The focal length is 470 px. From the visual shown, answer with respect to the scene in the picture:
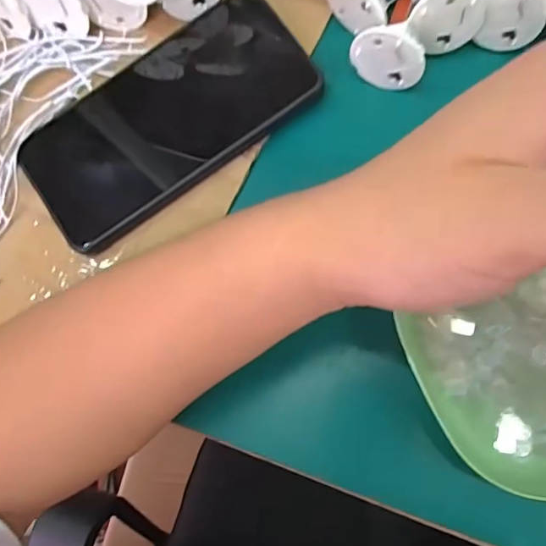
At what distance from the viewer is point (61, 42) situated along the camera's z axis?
30.7 cm

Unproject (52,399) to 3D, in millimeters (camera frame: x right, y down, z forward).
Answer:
(-91, 55, 204)

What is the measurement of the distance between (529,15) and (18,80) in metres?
0.283

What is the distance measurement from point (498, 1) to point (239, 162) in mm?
152

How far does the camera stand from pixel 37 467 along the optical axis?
0.203 m

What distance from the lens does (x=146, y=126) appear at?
1.078 m

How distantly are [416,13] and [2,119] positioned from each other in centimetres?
23.6

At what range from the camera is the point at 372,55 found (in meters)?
0.255

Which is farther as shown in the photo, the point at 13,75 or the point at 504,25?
the point at 13,75

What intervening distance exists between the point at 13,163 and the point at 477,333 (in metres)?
0.265

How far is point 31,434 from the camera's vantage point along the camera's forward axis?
204 mm

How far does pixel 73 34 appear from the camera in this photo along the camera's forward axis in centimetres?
30.9

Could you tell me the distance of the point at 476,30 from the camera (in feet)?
0.850

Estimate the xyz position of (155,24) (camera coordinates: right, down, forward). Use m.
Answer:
(-0.066, -0.142, 0.307)

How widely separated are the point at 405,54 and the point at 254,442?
259 mm

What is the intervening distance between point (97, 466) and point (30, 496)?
29 mm

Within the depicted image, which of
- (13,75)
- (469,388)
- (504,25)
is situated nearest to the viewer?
(469,388)

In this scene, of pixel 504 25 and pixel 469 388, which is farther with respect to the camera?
pixel 504 25

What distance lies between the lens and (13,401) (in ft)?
0.676

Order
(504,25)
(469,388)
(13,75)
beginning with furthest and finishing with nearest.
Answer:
(13,75)
(504,25)
(469,388)

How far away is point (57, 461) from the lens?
0.204 m

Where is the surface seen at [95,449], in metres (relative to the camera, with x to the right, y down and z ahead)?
(-0.076, 0.077, 0.205)
